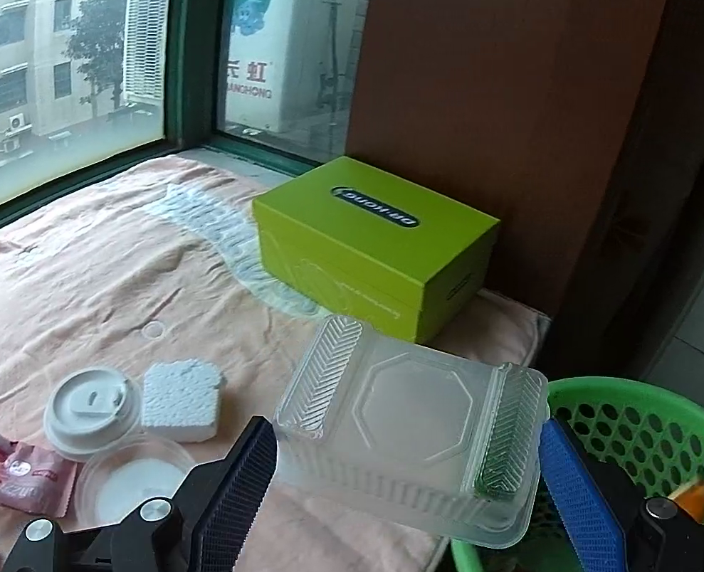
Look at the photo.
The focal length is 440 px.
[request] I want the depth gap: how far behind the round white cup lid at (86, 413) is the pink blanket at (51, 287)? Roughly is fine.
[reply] around 15 cm
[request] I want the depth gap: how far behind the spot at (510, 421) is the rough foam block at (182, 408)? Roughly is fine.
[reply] around 16 cm
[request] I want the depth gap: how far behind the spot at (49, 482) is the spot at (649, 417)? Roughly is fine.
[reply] around 8 cm
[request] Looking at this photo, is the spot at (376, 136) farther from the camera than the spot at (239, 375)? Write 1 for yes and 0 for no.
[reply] 1
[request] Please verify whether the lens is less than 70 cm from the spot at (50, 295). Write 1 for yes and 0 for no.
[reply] 1
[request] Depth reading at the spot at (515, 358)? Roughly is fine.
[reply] around 39 cm
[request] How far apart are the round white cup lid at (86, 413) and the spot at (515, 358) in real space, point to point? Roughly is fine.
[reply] around 37 cm
